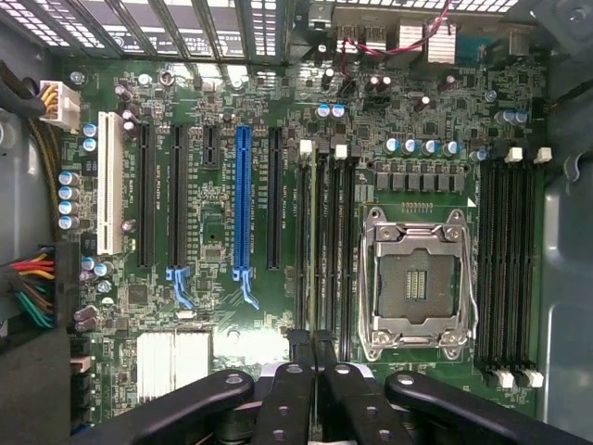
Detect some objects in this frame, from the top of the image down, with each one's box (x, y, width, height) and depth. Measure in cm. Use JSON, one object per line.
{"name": "green motherboard", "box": [62, 57, 484, 366], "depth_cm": 23.9}
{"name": "white power connector", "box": [40, 81, 41, 53], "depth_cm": 21.2}
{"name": "multicolored cable bundle", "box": [37, 84, 21, 31], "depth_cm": 20.1}
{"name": "white expansion slot", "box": [96, 112, 27, 143], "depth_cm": 21.6}
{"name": "black memory slot", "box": [136, 123, 21, 145], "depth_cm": 22.7}
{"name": "black memory slot", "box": [169, 125, 20, 142], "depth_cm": 23.2}
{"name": "blue expansion slot", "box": [233, 125, 26, 184], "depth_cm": 22.9}
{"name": "black expansion slot", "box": [202, 125, 19, 45], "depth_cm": 23.1}
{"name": "black expansion slot", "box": [267, 127, 17, 143], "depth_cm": 23.4}
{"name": "black memory slot", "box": [314, 158, 12, 172], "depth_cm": 23.5}
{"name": "black memory slot", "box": [339, 159, 17, 203], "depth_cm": 23.7}
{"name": "black memory slot", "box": [325, 159, 15, 174], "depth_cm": 23.9}
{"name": "black expansion slot", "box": [474, 160, 69, 225], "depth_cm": 24.6}
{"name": "black memory slot", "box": [295, 165, 15, 164], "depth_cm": 23.8}
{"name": "black memory slot", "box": [492, 167, 17, 197], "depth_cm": 24.4}
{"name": "silver CPU socket", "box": [358, 207, 119, 155], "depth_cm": 24.3}
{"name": "multicolored cable bundle", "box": [10, 249, 45, 79], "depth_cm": 19.8}
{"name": "silver heatsink", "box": [137, 332, 74, 70], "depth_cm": 22.8}

